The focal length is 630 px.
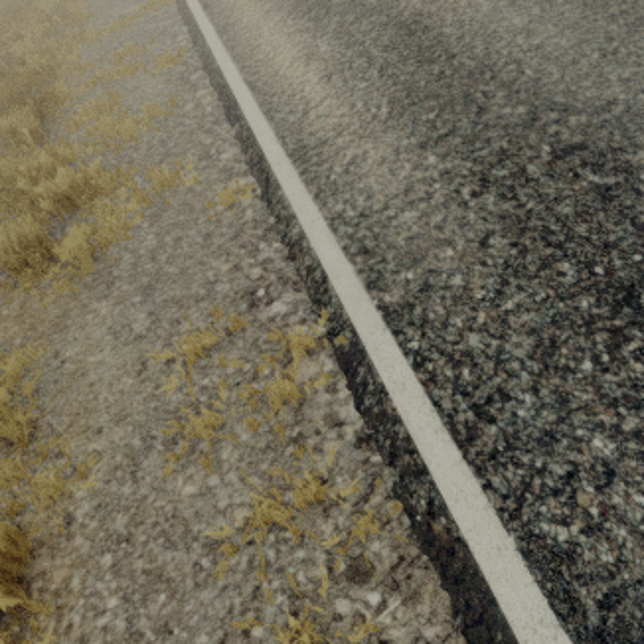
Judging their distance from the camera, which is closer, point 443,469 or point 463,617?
point 463,617

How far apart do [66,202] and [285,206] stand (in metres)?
2.59

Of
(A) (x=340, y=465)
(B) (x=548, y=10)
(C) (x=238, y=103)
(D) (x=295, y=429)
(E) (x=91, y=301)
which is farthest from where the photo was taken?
(C) (x=238, y=103)

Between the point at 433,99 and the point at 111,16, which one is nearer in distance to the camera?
the point at 433,99

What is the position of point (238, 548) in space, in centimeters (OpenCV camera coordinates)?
(-41, 105, 333)

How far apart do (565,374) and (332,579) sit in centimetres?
144

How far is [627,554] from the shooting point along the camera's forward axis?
8.60 feet

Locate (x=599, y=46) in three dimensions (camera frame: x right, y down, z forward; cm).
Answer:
(229, -227, 486)

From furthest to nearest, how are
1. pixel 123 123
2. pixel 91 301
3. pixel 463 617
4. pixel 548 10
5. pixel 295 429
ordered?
pixel 123 123 > pixel 548 10 > pixel 91 301 > pixel 295 429 > pixel 463 617

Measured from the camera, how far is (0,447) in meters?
4.33

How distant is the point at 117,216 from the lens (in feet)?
19.3

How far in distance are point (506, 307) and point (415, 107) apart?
2.40 meters

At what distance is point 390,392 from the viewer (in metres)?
3.48

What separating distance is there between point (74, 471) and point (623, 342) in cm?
316

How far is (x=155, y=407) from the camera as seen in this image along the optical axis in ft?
13.6

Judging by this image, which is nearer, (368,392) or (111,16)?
(368,392)

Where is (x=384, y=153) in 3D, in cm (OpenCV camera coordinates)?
(50, -137, 489)

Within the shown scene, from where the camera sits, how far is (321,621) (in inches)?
119

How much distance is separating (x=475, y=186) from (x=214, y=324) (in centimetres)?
204

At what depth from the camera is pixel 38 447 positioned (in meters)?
4.23

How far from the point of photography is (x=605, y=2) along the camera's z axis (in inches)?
209

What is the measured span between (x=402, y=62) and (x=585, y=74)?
1.81 m

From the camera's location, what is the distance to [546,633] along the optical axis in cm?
257
